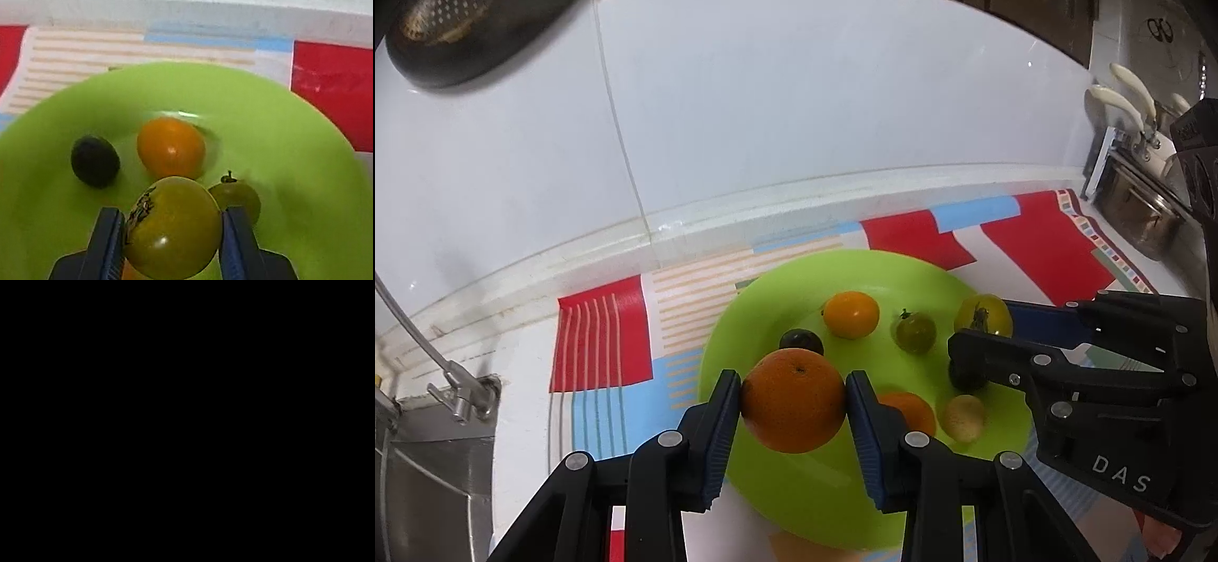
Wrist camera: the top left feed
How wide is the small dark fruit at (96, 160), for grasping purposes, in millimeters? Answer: 28 millimeters
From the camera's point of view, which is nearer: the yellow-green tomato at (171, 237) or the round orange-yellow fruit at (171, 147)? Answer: the yellow-green tomato
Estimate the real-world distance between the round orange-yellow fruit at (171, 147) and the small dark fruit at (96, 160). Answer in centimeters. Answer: 4.1 centimeters
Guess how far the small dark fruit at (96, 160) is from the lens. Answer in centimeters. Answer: 21.9 centimeters
